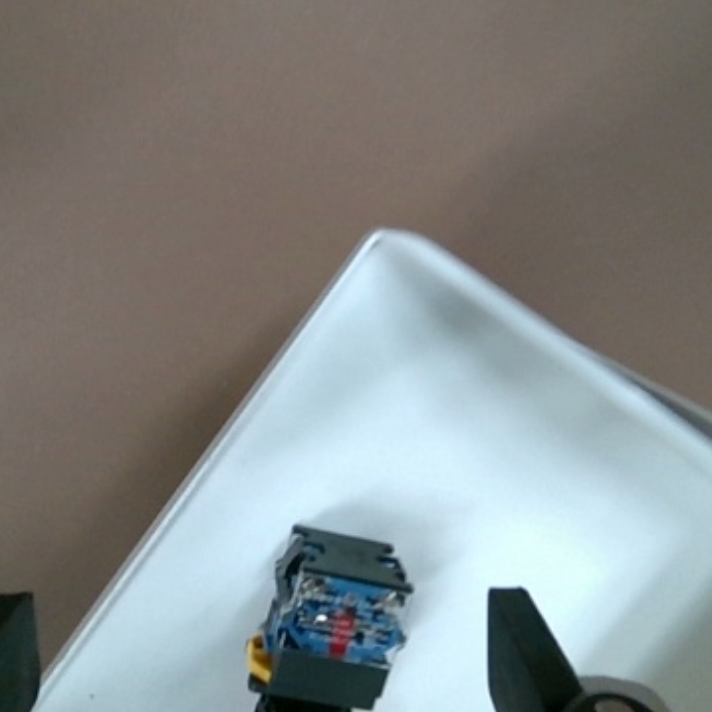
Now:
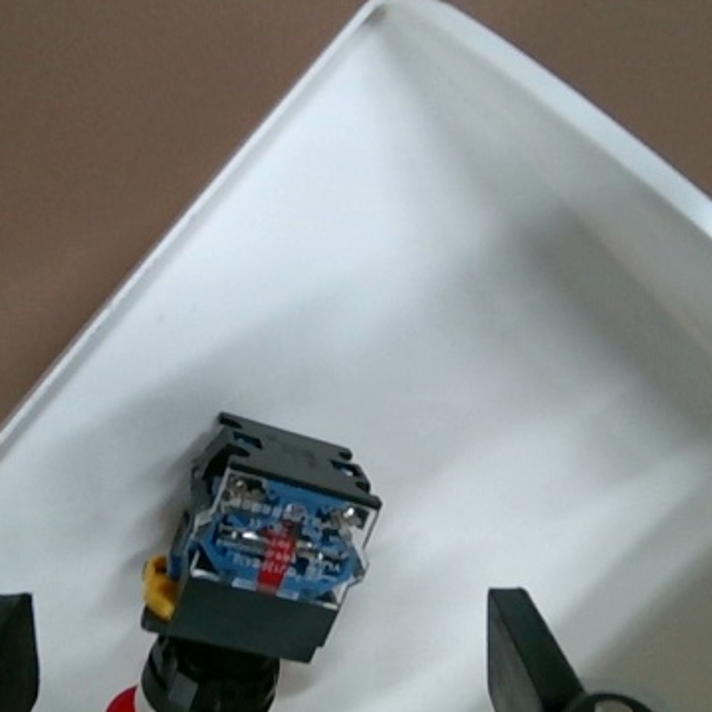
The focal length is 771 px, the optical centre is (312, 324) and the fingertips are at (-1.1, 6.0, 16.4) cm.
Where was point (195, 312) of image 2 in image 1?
[269, 455]
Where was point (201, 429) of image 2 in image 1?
[280, 539]
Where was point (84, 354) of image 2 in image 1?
[191, 495]
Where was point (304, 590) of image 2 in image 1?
[363, 655]
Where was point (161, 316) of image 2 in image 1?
[245, 461]
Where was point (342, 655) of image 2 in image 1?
[403, 706]
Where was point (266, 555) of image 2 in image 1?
[333, 631]
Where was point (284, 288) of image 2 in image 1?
[335, 433]
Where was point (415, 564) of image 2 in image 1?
[457, 631]
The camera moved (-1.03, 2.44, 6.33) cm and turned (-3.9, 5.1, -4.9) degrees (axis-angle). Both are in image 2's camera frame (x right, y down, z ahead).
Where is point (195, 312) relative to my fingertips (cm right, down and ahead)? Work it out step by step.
In image 1: (269, 455)
Lens distortion: small
Corrected for the turn = (269, 455) rotated by (3.9, -5.1, 4.9) degrees = (192, 395)
Parallax in y = 395 - 312 = 83 px
Pixels from centre = 395 - 324 = 71 px
Depth = (focal length * move down - pixels from centre * move ahead) / parallax = (771 * 2.44 - 71 * 6.33) / 83 = (1881.24 - 449.43) / 83 = 1431.81 / 83 = 17.3 cm
Right of the camera = (x - centre x) * depth / focal length = (195 - 312) * 17.3 / 771 = -2.6 cm
Down from the camera = (y - centre y) * depth / focal length = (312 - 324) * 17.3 / 771 = -0.3 cm
From the fingertips = (right, down, depth) - fingertips = (-2.6, -0.3, 17.3) - (-1.1, 6.0, 16.4) = (-1.5, -6.3, 0.9) cm
Is that point where the fingertips would close? no
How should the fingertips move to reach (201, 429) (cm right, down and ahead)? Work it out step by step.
In image 1: (280, 539)
Lens distortion: small
Corrected for the turn = (280, 539) rotated by (3.9, -5.1, 4.9) degrees = (196, 479)
Parallax in y = 479 - 429 = 50 px
Pixels from centre = 479 - 324 = 155 px
Depth = (focal length * move down - pixels from centre * move ahead) / parallax = (771 * 2.44 - 155 * 6.33) / 50 = (1881.24 - 981.15) / 50 = 900.09 / 50 = 18.0 cm
Right of the camera = (x - centre x) * depth / focal length = (201 - 312) * 18.0 / 771 = -2.6 cm
Down from the camera = (y - centre y) * depth / focal length = (429 - 324) * 18.0 / 771 = 2.5 cm
From the fingertips = (right, down, depth) - fingertips = (-2.6, 2.5, 18.0) - (-1.1, 6.0, 16.4) = (-1.5, -3.5, 1.6) cm
Is that point where the fingertips would close? no
